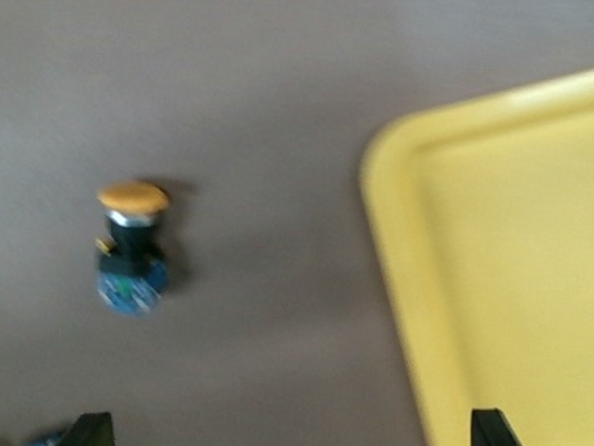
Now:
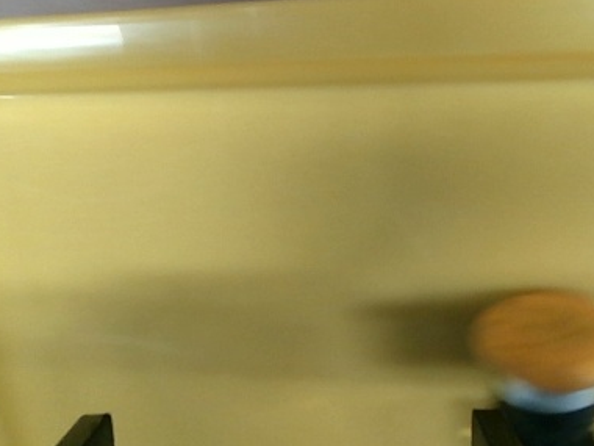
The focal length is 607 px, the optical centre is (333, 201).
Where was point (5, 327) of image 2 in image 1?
[468, 292]
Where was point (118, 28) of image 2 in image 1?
[587, 76]
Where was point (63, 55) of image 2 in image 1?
[553, 97]
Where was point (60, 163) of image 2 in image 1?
[515, 170]
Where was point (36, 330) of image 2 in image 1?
[493, 287]
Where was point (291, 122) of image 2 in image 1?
out of view
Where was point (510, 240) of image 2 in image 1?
out of view
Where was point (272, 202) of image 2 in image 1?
out of view
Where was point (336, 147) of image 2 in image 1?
out of view
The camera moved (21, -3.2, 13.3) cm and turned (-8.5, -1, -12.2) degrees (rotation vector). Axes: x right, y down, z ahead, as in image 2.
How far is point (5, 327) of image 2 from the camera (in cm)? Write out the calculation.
In image 1: (468, 292)
Lens distortion: small
Without the rotation = (468, 292) rotated by (8.5, 1, 12.2) degrees = (464, 229)
Parallax in x = 464 - 5 = 459 px
Pixels from centre = 464 - 333 = 131 px
Depth = (focal length * move right - pixels from centre * move ahead) / parallax = (607 * 21 - 131 * 13.3) / 459 = (12747 - 1742.3) / 459 = 11004.7 / 459 = 24.0 cm
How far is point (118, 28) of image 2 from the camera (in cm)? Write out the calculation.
In image 1: (587, 76)
Lens distortion: small
Without the rotation = (587, 76) rotated by (8.5, 1, 12.2) degrees = (640, 39)
Parallax in x = 640 - 118 = 522 px
Pixels from centre = 640 - 333 = 307 px
Depth = (focal length * move right - pixels from centre * move ahead) / parallax = (607 * 21 - 307 * 13.3) / 522 = (12747 - 4083.1) / 522 = 8663.9 / 522 = 16.6 cm
